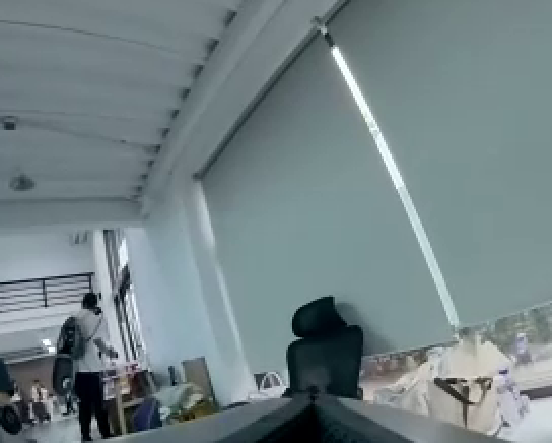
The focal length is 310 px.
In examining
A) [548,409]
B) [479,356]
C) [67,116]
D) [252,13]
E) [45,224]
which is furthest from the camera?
[45,224]

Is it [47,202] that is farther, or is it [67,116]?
[47,202]

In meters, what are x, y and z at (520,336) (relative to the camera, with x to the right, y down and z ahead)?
(1.197, 0.555, 1.159)

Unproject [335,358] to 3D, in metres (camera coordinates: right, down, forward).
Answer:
(0.280, 0.661, 1.360)

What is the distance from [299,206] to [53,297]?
700.1 centimetres

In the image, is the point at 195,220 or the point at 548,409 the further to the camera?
the point at 195,220

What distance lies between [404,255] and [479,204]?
0.40m

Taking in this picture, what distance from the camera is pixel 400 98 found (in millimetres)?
1301

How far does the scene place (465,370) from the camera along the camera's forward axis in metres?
1.33

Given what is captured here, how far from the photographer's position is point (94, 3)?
1494 millimetres

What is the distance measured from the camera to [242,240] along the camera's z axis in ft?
7.61

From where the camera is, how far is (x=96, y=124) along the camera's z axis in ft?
7.75

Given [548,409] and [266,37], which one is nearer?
[548,409]

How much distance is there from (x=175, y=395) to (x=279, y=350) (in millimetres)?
918

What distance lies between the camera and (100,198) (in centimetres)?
329.4

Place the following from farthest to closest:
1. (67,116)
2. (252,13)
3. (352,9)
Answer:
(67,116) > (252,13) > (352,9)

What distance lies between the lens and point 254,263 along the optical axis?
219.7 centimetres

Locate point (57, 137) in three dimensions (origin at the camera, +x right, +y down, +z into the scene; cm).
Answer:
(-183.3, -72.1, 230.4)

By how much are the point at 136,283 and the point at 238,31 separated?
3.38 metres

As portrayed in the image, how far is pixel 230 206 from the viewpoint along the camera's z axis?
2.46 meters

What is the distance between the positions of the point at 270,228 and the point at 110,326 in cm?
560.3

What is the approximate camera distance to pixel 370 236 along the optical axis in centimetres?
144.3

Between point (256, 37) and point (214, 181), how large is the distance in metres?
1.25
